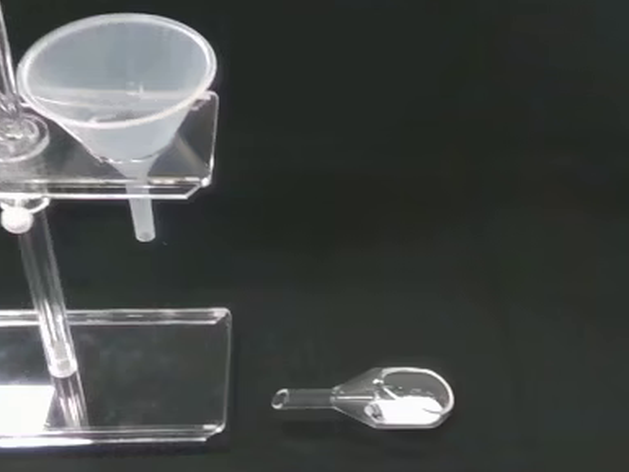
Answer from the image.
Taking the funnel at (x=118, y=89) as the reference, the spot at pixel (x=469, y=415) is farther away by 11.0 cm.
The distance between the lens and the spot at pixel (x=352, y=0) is 95.1 cm.
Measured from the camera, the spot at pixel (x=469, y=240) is 71.1 cm away.
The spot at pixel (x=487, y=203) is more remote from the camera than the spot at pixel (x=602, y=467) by 16.4 cm.
